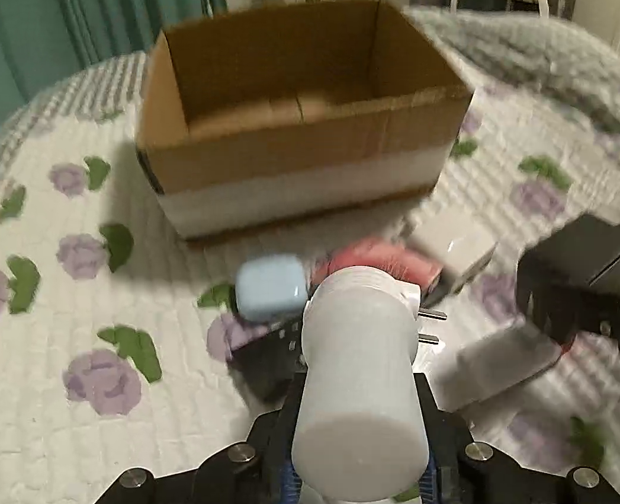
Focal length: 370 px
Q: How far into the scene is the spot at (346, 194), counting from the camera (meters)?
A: It's about 0.255 meters away.
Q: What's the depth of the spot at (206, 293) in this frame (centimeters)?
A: Looks like 24.5 centimeters.
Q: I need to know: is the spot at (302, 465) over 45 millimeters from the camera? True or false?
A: True.
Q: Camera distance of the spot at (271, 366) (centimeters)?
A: Roughly 19.2 centimeters.
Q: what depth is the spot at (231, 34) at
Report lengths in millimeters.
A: The camera is 293 millimeters from the spot at (231, 34).
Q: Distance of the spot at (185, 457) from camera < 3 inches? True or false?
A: False.
